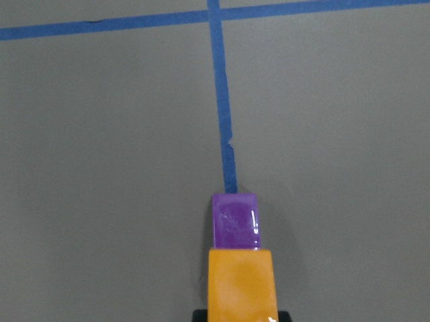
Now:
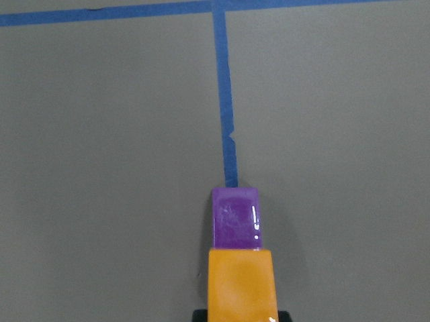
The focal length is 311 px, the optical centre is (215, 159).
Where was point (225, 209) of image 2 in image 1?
[225, 215]
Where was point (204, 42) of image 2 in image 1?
[202, 51]
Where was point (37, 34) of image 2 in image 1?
[39, 47]
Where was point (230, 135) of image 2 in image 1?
[229, 142]
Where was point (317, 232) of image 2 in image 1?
[315, 235]
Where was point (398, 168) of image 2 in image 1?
[394, 170]
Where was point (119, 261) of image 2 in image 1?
[123, 267]
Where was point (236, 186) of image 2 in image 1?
[235, 191]
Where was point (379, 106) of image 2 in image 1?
[374, 110]
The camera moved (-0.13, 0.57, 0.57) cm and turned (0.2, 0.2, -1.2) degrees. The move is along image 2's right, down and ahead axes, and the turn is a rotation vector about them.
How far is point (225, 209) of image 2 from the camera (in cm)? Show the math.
Match in image 1: (225, 215)
Lens distortion: small
Without the rotation = (225, 215) rotated by (-0.2, -0.2, 1.2) degrees = (223, 216)
Disparity in y = 216 − 209 = 7 px, too small to triangulate
Depth by eye ≈ 20.2 cm
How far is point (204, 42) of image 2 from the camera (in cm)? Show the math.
Match in image 1: (202, 51)
Lens distortion: small
Without the rotation = (202, 51) rotated by (-0.2, -0.2, 1.2) degrees = (203, 52)
Disparity in y = 52 − 42 = 10 px
Pixels from centre = 52 − 159 = -107 px
Depth = (focal length × move down − pixels from centre × move ahead) / disparity = (311 × 0.57 − (-107) × 0.57) / 10 = (177.27 − (-60.99)) / 10 = 238.26 / 10 = 23.8 cm
